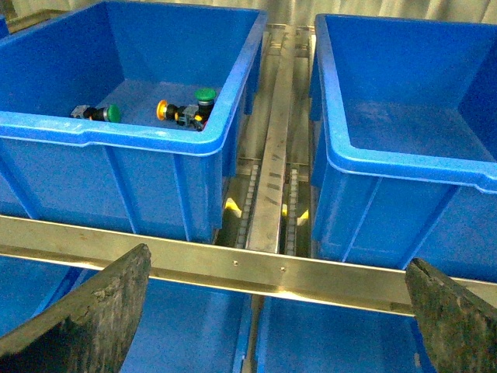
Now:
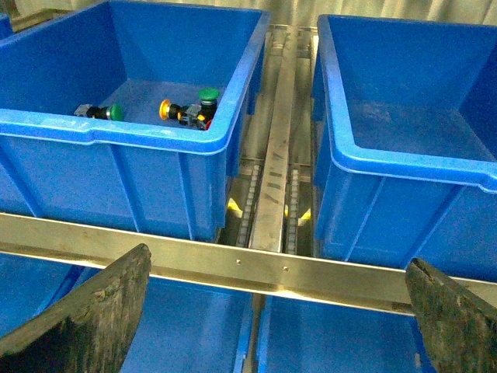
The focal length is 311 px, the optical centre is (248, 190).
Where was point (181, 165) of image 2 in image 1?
[176, 166]
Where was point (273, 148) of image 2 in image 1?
[271, 148]
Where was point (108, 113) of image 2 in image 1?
[105, 114]
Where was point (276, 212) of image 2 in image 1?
[273, 213]
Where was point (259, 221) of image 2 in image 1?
[256, 221]
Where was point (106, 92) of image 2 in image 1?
[104, 93]
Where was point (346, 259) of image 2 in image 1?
[344, 260]
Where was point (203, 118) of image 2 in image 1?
[200, 118]
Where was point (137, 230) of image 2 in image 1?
[134, 231]
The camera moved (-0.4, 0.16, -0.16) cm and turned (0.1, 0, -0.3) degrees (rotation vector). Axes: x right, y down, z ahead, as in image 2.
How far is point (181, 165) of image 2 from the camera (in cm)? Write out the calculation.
Same point in image 1: (176, 166)
Lens distortion: small
Corrected for the turn = (176, 166) rotated by (-0.1, 0, 0.3) degrees = (176, 166)
Shift in x = 176 - 181 = -5 px, too small to triangulate
Depth: about 28.7 cm
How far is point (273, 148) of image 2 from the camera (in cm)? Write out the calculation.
Same point in image 1: (271, 148)
Lens distortion: small
Corrected for the turn = (271, 148) rotated by (-0.1, 0, 0.3) degrees = (271, 149)
Shift in x = 271 - 273 = -2 px, too small to triangulate
Depth: about 48.1 cm
